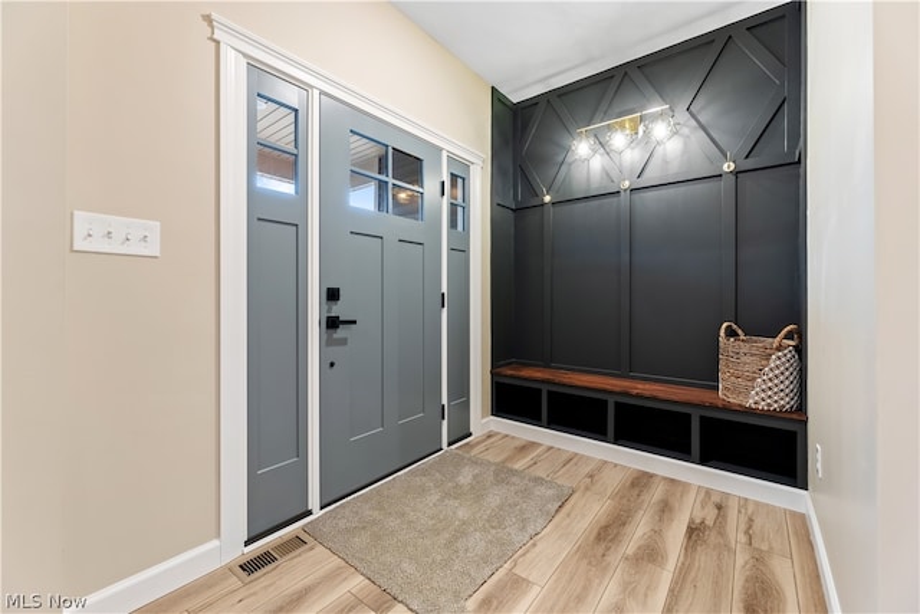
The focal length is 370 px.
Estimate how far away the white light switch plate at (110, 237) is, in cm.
129.3
